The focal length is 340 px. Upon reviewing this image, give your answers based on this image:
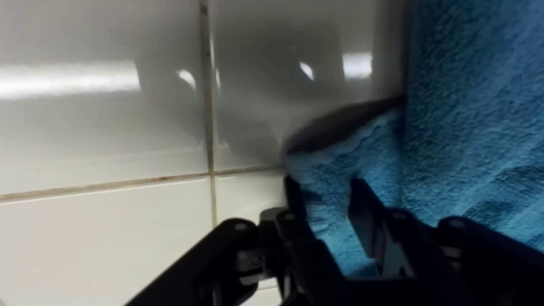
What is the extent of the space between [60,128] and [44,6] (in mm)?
42

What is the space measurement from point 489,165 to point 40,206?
0.653 ft

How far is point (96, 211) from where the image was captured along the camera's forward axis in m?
0.150

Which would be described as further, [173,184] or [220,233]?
[173,184]

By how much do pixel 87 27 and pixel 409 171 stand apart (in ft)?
0.470

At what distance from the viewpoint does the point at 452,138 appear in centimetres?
14.9

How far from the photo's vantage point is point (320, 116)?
147mm

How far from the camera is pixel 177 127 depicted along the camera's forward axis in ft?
0.435

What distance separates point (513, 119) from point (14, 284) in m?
0.246

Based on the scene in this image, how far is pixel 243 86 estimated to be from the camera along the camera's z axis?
128 millimetres

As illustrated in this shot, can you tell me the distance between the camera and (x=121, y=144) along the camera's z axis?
13.1cm

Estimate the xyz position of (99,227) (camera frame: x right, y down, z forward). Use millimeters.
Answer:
(-81, 35, 157)

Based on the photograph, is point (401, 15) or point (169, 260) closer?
point (401, 15)

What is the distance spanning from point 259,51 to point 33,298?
0.176m

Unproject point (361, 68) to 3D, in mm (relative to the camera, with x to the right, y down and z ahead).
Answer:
(35, -33, 136)

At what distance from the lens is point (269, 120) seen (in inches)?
5.56

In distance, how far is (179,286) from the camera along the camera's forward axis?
90mm

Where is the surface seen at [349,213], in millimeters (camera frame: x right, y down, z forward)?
(39, 31, 173)

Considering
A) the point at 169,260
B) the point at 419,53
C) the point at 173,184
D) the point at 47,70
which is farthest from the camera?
the point at 169,260

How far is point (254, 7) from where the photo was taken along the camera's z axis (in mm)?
111

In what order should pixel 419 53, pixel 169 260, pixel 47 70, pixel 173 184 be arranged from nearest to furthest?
pixel 47 70, pixel 419 53, pixel 173 184, pixel 169 260

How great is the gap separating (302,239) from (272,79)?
0.060 metres

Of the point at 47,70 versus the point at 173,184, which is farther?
the point at 173,184
